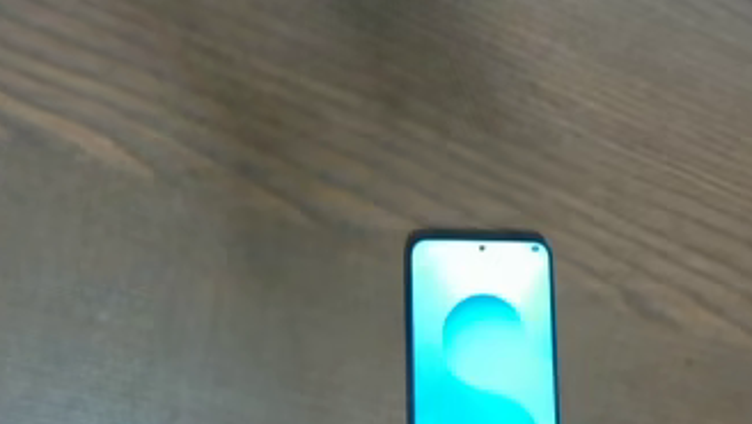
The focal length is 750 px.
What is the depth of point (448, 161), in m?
0.376
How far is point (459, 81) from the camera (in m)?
0.385
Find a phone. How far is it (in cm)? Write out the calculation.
Pixel: (480, 271)
Endpoints: (408, 404), (555, 398)
Size in the image = √((555 - 408)² + (404 - 398)²) = 147 px
Real size ≈ 7.3 cm
Distance from the camera = focal length × real size / size in the image = 750 × 7.3 / 147 = 37.2 cm
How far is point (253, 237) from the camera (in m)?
0.339
